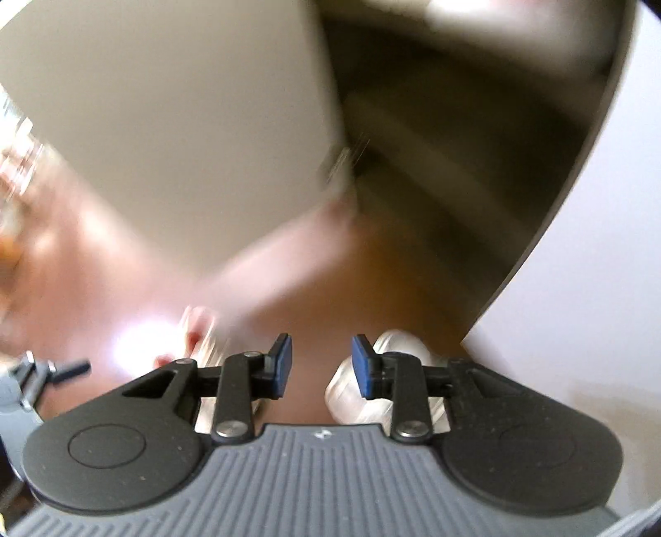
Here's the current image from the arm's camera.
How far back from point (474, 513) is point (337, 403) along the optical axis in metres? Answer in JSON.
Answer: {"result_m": 0.449}
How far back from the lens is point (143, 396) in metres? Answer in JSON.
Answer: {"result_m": 0.068}
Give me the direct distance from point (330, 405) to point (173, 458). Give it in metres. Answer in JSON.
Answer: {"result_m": 0.485}
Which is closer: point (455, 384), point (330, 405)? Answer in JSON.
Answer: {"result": "point (455, 384)"}
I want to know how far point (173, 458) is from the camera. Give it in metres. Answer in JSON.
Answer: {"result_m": 0.044}
